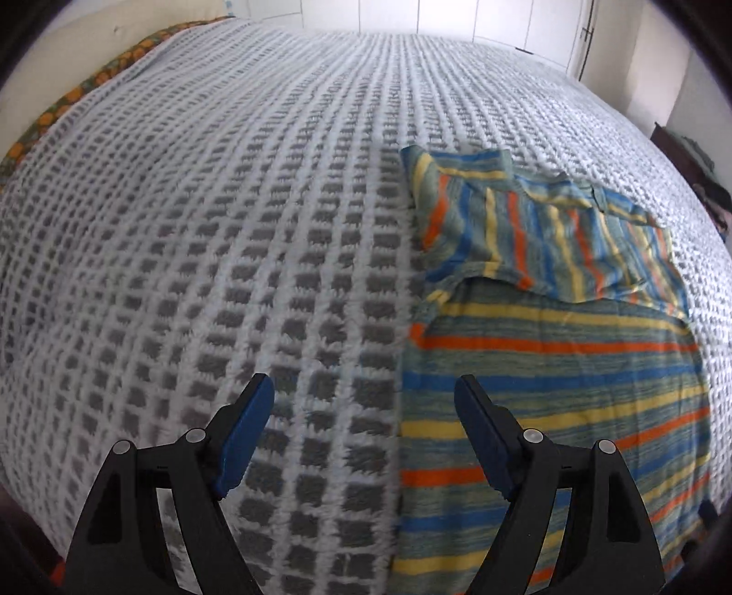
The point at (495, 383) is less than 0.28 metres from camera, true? yes
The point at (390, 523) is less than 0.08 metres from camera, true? no
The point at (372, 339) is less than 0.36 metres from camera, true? yes
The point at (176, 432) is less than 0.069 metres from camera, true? no
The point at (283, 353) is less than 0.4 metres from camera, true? yes
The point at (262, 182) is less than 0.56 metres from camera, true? yes
